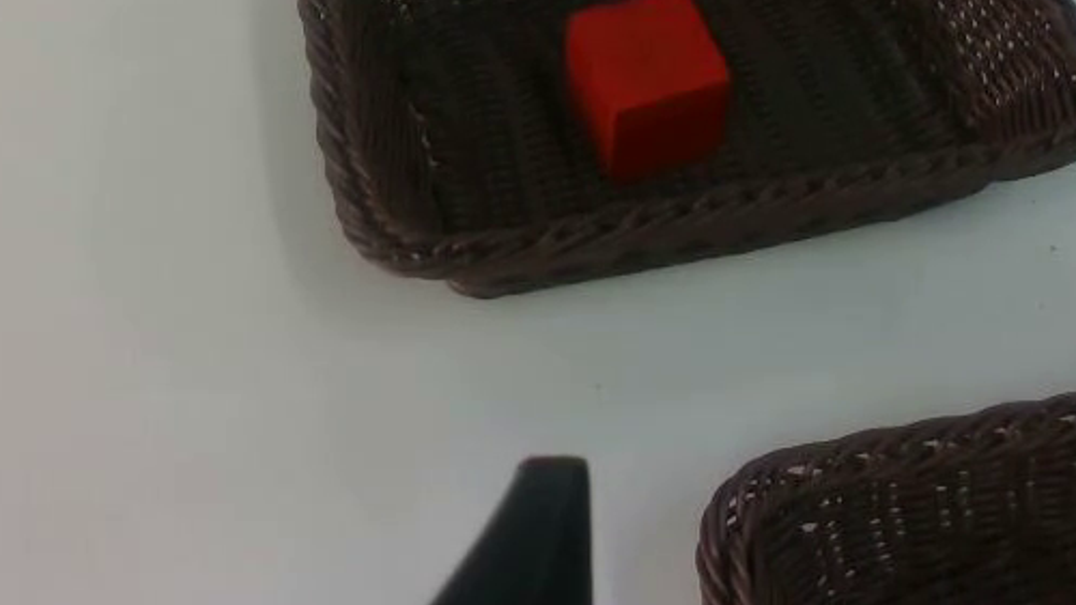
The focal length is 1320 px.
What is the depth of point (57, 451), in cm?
46.7
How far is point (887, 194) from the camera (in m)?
0.479
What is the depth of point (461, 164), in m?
0.529
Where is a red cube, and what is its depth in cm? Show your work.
Position in the image: (644, 61)
Endpoints: (624, 1), (675, 166)
Apparent span = sqrt((675 - 624)^2 + (166 - 1)^2) = 173 px
Physical span: about 6.8 cm
Distance from the camera = focal length * physical span / apparent span = 1320 * 6.8 / 173 = 51.9 cm
